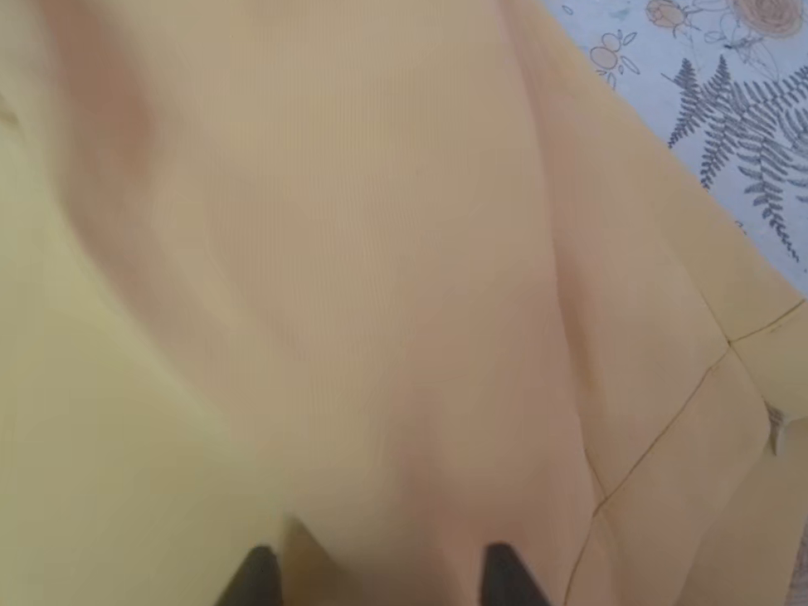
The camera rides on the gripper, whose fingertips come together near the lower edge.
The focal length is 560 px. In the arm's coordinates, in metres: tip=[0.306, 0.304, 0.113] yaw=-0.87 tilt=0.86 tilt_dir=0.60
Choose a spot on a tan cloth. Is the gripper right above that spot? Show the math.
Tan cloth: at (281, 100)
Spot straight below the gripper: (347, 549)
Offset right in the image ≈ -0.023 m
Offset up in the image ≈ 0.085 m
Image right, in the arm's axes = (cos(yaw), sin(yaw)) = (cos(-0.87), sin(-0.87)) = (0.645, -0.764)
Image up, in the arm's axes = (-sin(yaw), cos(yaw)) = (0.764, 0.645)
Move = offset right · image right + offset up · image up = -0.023 · (0.645, -0.764) + 0.085 · (0.764, 0.645) = (0.050, 0.072) m
New position = tip + move = (0.306, 0.304) + (0.050, 0.072) = (0.356, 0.376) m
Length of the move = √(0.050² + 0.072²) = 0.088 m
Lined up (within 0.02 m)? 0.088 ≥ 0.02, so no
